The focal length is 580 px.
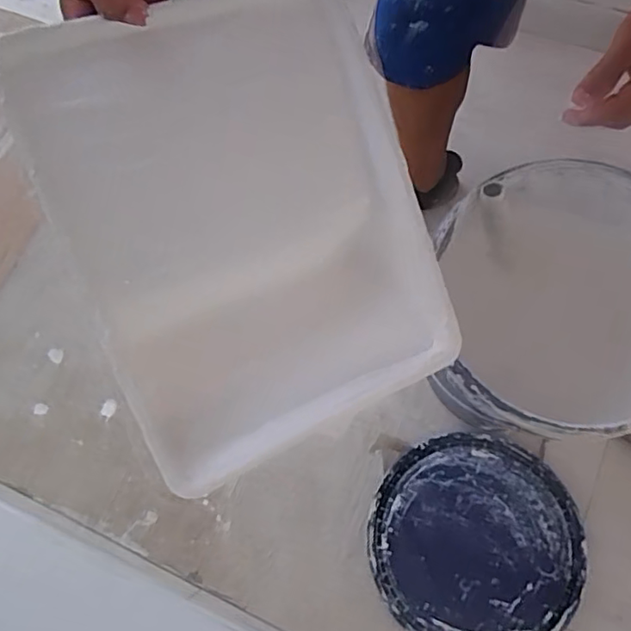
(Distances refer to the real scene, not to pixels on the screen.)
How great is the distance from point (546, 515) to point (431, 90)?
642 millimetres

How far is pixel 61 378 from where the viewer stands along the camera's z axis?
3.423 feet

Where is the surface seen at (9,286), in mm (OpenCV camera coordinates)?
(-576, -56, 1087)

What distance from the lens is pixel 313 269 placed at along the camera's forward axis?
0.506m

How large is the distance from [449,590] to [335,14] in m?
0.786

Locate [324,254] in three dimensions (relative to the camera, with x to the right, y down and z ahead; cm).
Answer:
(0.8, -5.4, 50.7)

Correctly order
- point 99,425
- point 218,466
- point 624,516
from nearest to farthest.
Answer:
point 218,466
point 624,516
point 99,425

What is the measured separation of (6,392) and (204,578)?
474 mm

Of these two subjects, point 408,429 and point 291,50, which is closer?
point 291,50

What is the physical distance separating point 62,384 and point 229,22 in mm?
779

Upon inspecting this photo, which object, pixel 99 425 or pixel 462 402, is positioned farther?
pixel 99 425

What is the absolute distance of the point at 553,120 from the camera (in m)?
0.954

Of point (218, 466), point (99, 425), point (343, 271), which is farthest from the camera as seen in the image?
point (99, 425)

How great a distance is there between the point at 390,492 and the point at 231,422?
52.1 centimetres

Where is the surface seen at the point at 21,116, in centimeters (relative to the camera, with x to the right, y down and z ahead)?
(-20.2, -13.7, 39.4)

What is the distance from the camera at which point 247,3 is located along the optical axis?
1.521 feet

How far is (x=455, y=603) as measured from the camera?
2.850ft

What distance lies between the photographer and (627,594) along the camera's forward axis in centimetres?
86.2

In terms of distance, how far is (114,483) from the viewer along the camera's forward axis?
3.222 ft

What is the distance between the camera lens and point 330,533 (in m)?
0.936

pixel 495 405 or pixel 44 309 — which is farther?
pixel 44 309

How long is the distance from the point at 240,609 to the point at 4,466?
1.521ft

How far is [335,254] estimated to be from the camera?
508mm
